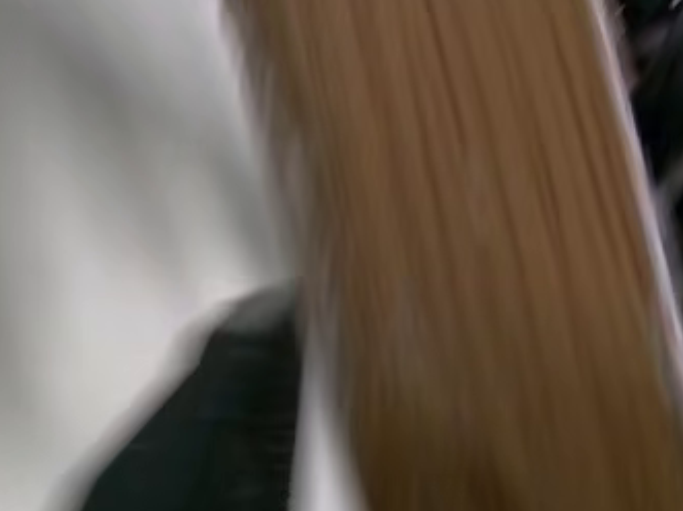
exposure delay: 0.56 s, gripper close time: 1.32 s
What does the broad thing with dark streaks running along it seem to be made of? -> It looks like wood or a wood-grain laminate, though the blur makes it hard to be certain.
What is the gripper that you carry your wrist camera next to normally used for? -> Grasping and holding objects.
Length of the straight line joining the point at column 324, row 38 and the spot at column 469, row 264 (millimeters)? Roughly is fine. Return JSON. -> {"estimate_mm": 22}
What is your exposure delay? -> 0.56 s
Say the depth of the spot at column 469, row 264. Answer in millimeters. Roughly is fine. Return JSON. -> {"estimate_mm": 65}
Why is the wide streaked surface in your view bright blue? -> It isn't blue; it's brown.
